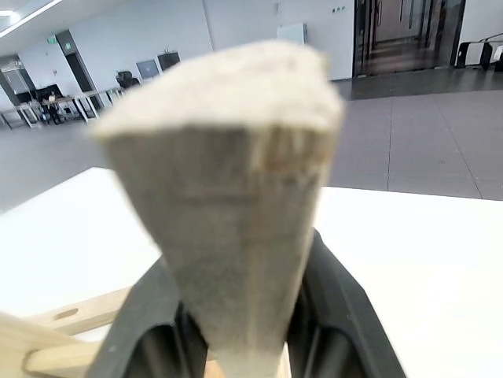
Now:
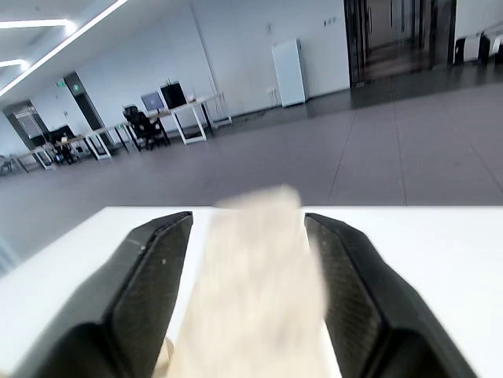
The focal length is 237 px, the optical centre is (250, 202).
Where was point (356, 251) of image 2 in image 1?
on the gripper
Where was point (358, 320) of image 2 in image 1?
on the gripper
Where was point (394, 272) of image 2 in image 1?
on the gripper
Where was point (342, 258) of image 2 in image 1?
on the gripper
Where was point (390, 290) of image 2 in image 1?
on the gripper
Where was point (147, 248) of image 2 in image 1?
on the gripper
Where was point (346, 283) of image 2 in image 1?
on the gripper
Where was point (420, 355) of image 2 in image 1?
on the gripper
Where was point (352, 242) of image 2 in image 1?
on the gripper
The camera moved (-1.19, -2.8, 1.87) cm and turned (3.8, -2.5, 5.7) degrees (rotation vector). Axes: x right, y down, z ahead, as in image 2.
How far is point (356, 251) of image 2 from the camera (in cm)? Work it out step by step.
Match in image 1: it moves with the camera, so can't triangulate
Depth: about 6.5 cm
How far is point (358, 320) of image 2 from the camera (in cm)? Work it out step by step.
Match in image 1: it moves with the camera, so can't triangulate
Depth: about 5.8 cm
